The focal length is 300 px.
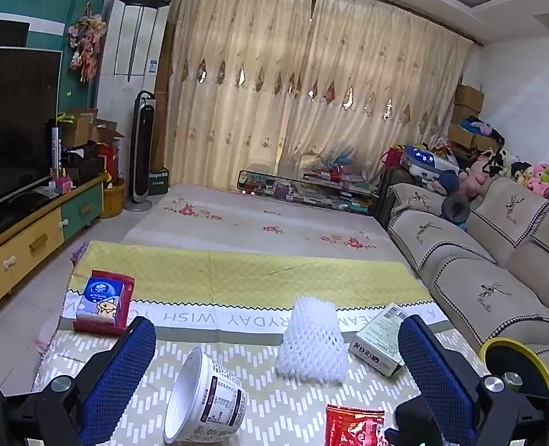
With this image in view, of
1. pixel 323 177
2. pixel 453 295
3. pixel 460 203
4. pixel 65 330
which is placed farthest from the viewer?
pixel 323 177

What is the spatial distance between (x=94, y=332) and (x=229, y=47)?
9.648 feet

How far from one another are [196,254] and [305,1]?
9.695ft

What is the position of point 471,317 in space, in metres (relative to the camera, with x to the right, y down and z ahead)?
(0.946, 0.438, 1.159)

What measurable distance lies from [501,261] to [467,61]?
228.9cm

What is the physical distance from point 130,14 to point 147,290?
262.4cm

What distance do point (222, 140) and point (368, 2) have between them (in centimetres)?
211.2

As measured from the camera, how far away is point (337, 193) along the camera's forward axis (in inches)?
111.26

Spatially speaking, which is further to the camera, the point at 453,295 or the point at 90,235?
the point at 90,235

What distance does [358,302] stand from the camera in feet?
1.638

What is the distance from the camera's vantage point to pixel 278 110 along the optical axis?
290.1 centimetres

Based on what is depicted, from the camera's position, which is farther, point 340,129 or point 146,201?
point 340,129

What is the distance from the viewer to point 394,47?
2499 mm

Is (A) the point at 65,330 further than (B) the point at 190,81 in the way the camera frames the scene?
No

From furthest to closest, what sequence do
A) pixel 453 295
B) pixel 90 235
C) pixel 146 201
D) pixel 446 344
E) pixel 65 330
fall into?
pixel 146 201
pixel 90 235
pixel 453 295
pixel 446 344
pixel 65 330

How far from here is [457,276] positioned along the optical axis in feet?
4.535

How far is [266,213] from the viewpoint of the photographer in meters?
2.344

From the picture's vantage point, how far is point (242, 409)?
22.3 cm

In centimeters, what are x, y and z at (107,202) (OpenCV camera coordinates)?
(-131.5, -17.2, 210.9)

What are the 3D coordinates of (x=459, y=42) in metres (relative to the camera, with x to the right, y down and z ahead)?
(2.008, -1.999, 2.371)

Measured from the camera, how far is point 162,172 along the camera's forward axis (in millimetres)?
2750

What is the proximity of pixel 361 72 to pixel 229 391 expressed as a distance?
10.128ft

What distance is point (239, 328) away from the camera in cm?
39.4
